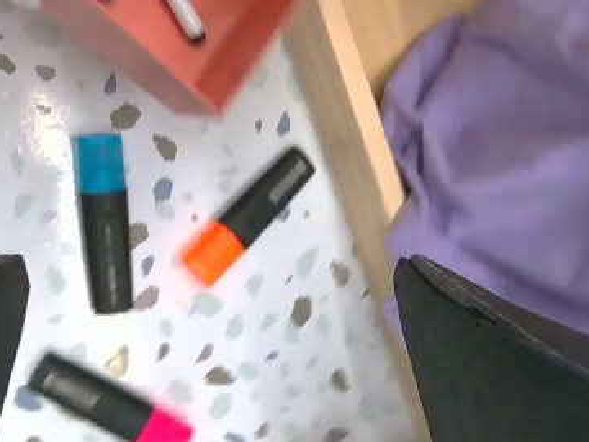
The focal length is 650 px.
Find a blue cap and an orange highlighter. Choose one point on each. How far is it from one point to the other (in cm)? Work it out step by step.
Blue cap: at (97, 151), depth ≈ 36.3 cm
Orange highlighter: at (251, 215), depth ≈ 40.2 cm
Offset across the image ≈ 9.6 cm
Depth offset = 40.2 - 36.3 = 3.9 cm
Total distance = sqrt(offset across the image^2 + depth offset^2) = sqrt(9.6^2 + 3.9^2) = 10.4 cm
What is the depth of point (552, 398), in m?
0.08
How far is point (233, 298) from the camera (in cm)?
41.8
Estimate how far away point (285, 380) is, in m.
0.44
